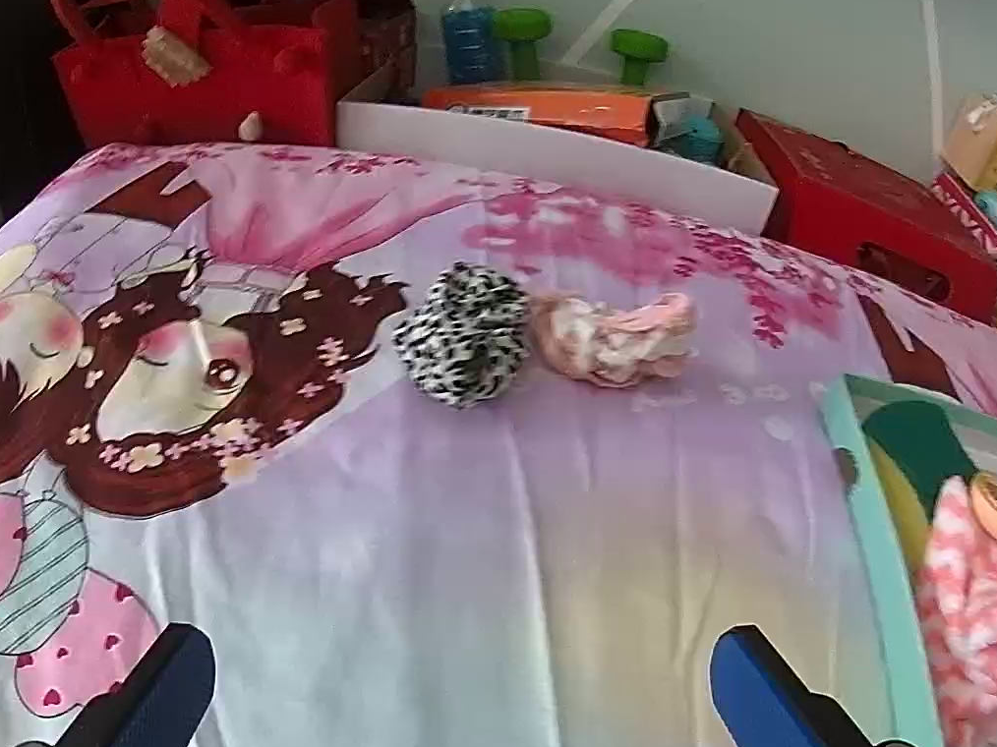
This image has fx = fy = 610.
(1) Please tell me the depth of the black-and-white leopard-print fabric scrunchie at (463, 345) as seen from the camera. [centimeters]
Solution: 24.5 centimeters.
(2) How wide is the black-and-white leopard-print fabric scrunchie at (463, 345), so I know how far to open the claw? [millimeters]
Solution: 52 millimeters.
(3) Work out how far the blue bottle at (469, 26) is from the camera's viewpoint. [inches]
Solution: 23.4 inches.
